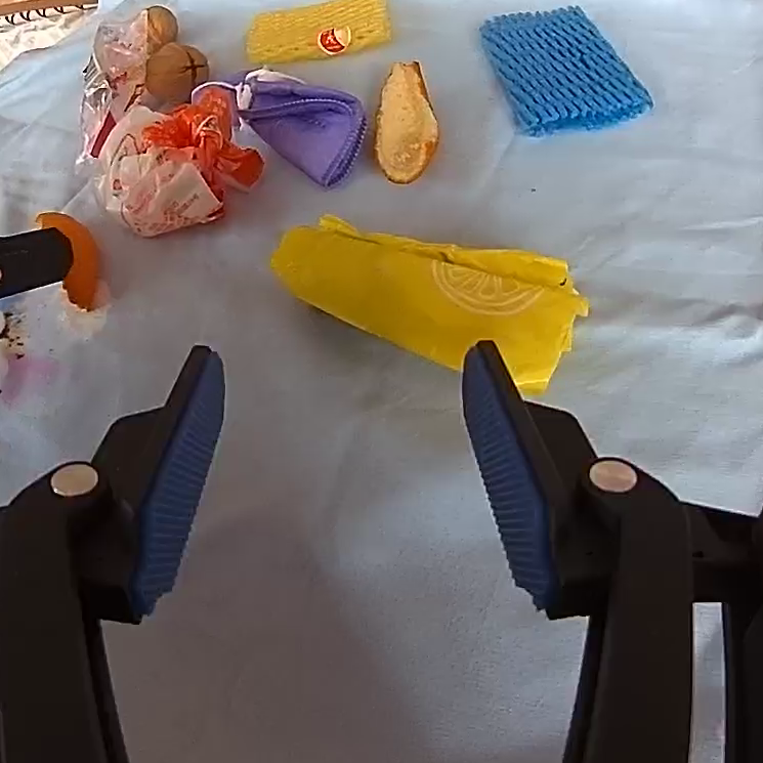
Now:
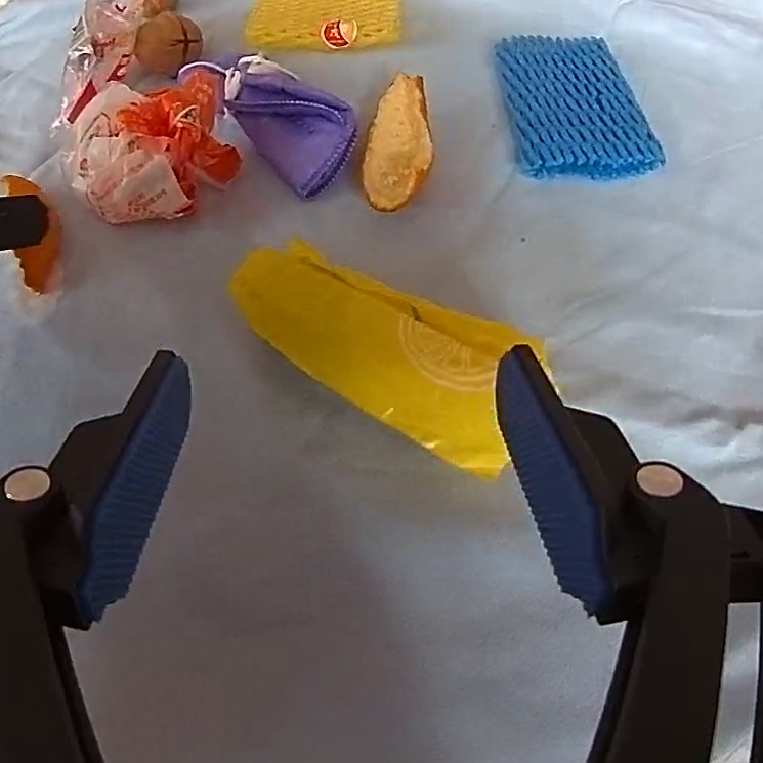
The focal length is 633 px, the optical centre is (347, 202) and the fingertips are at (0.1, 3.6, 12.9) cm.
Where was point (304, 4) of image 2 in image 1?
[297, 20]
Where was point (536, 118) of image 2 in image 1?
[527, 84]
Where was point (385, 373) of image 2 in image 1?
[429, 315]
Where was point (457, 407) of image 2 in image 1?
[499, 332]
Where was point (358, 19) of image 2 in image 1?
[350, 25]
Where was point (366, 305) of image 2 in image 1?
[399, 260]
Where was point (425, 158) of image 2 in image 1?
[432, 132]
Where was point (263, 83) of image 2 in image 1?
[273, 89]
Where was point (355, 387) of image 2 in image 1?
[404, 333]
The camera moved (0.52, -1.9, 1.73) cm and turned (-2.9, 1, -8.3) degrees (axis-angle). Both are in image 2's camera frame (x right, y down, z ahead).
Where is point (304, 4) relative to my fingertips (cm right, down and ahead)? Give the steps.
Same point in image 1: (297, 20)
Lens distortion: too large to triangulate
Depth ≈ 32.9 cm
Right of the camera ≈ -2.3 cm
Down from the camera ≈ -10.7 cm
From the fingertips = (right, down, depth) - fingertips = (-2.3, -10.7, 32.9) - (0.1, 3.6, 12.9) = (-2.4, -14.3, 20.0) cm
Between the fingers? no
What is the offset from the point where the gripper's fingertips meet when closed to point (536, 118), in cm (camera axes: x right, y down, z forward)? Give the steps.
Same point in image 1: (527, 84)
Lens distortion: small
Without the rotation = (527, 84) rotated by (2.9, -1, 8.3) degrees = (534, 78)
Parallax in y = 78 - 118 = -40 px
Pixels from centre = 78 - 202 = -124 px
Depth = (focal length * move down - pixels from centre * move ahead) / parallax = (633 * (-1.9) - (-124) * 1.73) / (-40) = (-1202.7 - (-214.52)) / (-40) = -988.18 / (-40) = 24.7 cm
Right of the camera ≈ 7.6 cm
Down from the camera ≈ -3.4 cm
From the fingertips = (right, down, depth) - fingertips = (7.6, -3.4, 24.7) - (0.1, 3.6, 12.9) = (7.5, -7.0, 11.8) cm
Between the fingers? no
